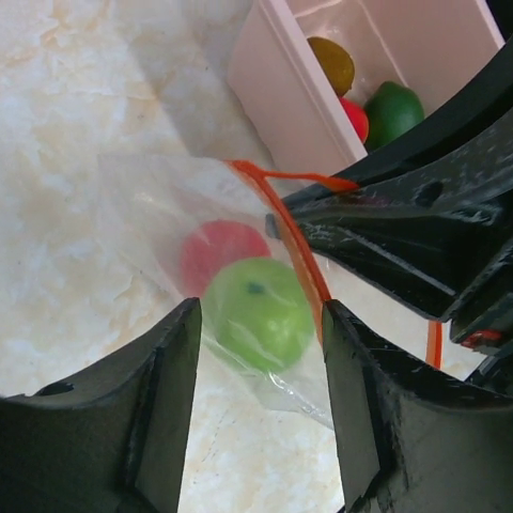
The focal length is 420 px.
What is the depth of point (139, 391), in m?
0.076
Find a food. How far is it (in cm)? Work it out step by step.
Position in the image: (336, 63)
Edges: (322, 38), (350, 87)
Size in the image = √((350 − 322)² + (87 − 38)²) = 56 px
Real size ≈ 5.7 cm
Distance = focal length × real size / size in the image = 420 × 5.7 / 56 = 42.8 cm
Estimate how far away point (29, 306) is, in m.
0.330
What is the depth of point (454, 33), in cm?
39.7
